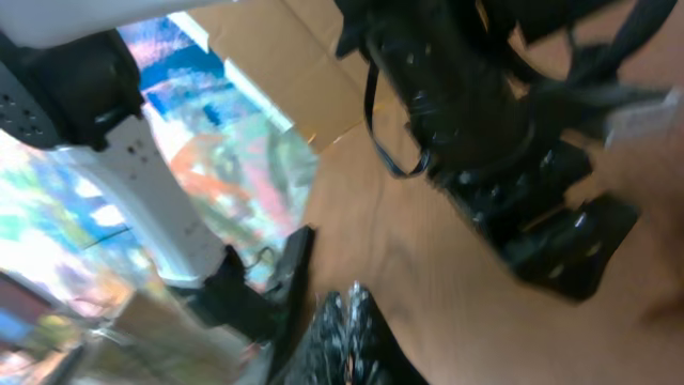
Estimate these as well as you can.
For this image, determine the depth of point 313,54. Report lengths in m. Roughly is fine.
0.82 m or so.
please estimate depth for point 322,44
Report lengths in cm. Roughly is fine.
It's 80 cm away.
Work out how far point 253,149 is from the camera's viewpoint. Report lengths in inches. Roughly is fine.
It's roughly 40 in from the lens.
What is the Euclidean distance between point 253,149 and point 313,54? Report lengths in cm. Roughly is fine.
35 cm
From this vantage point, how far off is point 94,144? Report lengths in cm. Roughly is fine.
Estimated at 27 cm.
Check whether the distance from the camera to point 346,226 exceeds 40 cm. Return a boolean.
True
